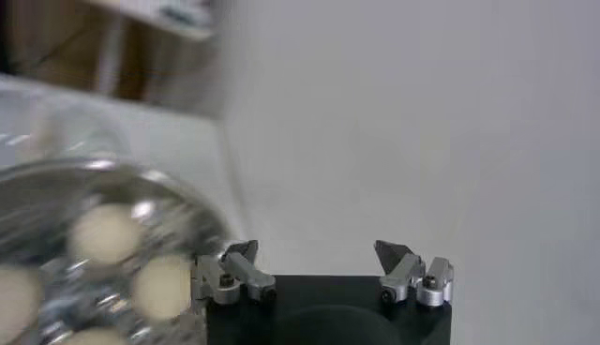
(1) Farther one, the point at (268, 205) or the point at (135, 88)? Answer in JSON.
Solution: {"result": "point at (135, 88)"}
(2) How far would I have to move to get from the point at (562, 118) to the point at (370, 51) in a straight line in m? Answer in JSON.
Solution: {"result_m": 0.271}
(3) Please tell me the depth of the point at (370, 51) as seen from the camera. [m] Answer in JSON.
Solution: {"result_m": 0.467}
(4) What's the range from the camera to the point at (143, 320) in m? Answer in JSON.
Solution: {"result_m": 0.354}
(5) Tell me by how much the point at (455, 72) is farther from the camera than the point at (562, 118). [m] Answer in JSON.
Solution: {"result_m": 0.082}
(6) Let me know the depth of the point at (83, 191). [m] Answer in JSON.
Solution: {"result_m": 0.396}
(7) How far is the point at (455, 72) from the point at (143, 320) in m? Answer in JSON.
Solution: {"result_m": 0.462}
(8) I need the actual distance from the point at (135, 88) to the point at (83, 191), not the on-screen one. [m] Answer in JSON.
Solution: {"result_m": 1.162}
